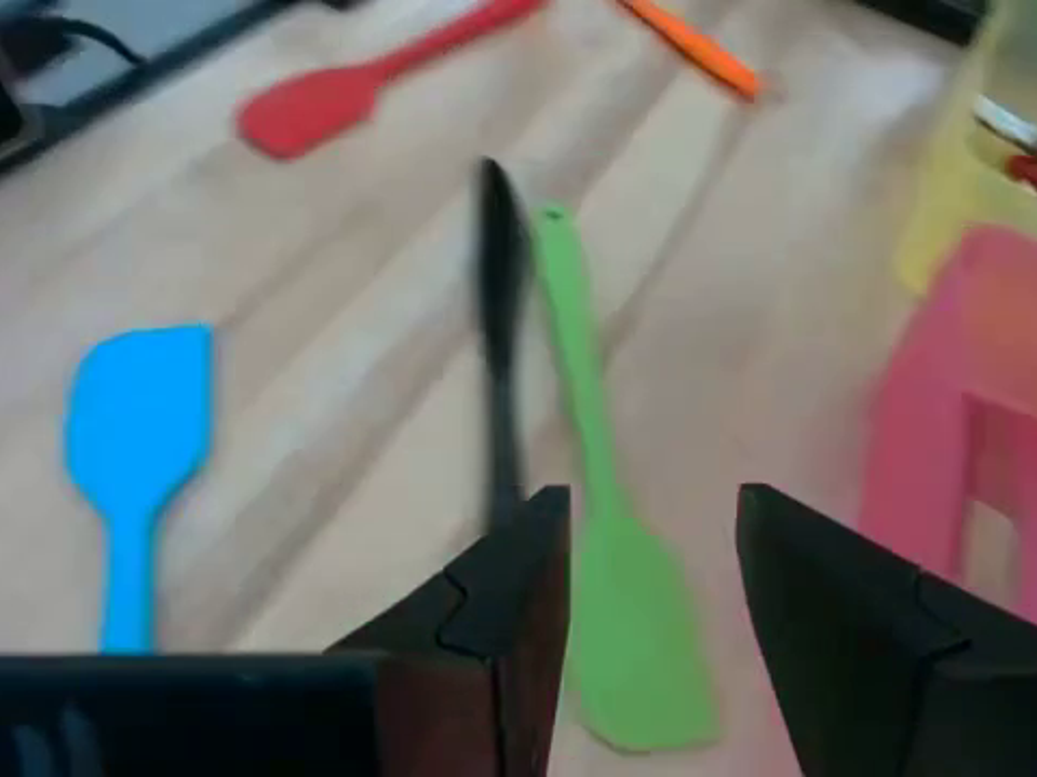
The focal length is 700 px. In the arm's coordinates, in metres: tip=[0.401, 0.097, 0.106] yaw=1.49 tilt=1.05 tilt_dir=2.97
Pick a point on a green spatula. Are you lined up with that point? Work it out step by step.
Green spatula: at (636, 661)
Spot straight below the gripper: (561, 700)
Gap right in the image ≈ 0.020 m
Gap up in the image ≈ 0.011 m
Image right, in the arm's axes = (cos(yaw), sin(yaw)) = (cos(1.49), sin(1.49)) = (0.081, 0.997)
Image up, in the arm's axes = (-sin(yaw), cos(yaw)) = (-0.997, 0.081)
Move = gap right × image right + gap up × image up = 0.020 × (0.081, 0.997) + 0.011 × (-0.997, 0.081) = (-0.009, 0.021) m
Goal = tip + move = (0.401, 0.097) + (-0.009, 0.021) = (0.392, 0.118) m
Distance to move = √((-0.009)² + 0.021²) = 0.023 m
Lined up (within 0.02 m)? 0.023 ≥ 0.02, so no
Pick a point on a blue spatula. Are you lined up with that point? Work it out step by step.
Blue spatula: at (137, 432)
Spot straight below the gripper: (561, 700)
Gap right in the image ≈ -0.131 m
Gap up in the image ≈ 0.066 m
Image right, in the arm's axes = (cos(yaw), sin(yaw)) = (cos(1.49), sin(1.49)) = (0.081, 0.997)
Image up, in the arm's axes = (-sin(yaw), cos(yaw)) = (-0.997, 0.081)
Move = gap right × image right + gap up × image up = -0.131 × (0.081, 0.997) + 0.066 × (-0.997, 0.081) = (-0.076, -0.125) m
Goal = tip + move = (0.401, 0.097) + (-0.076, -0.125) = (0.325, -0.028) m
Distance to move = √((-0.076)² + (-0.125)²) = 0.146 m
Lined up (within 0.02 m)? 0.146 ≥ 0.02, so no
